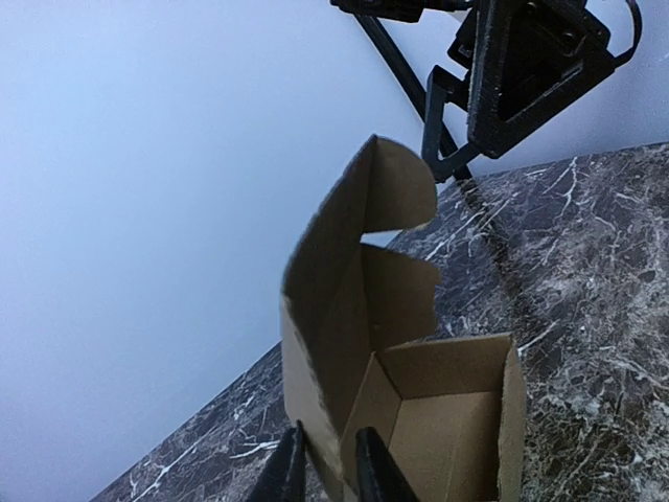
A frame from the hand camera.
left or right of the gripper, the plain brown paper box located at x=444, y=402?
Options: right | left
right
Robot self-check: advance 50 millimetres in gripper direction; still short of the plain brown paper box located at x=444, y=402?
Options: Yes | No
Yes
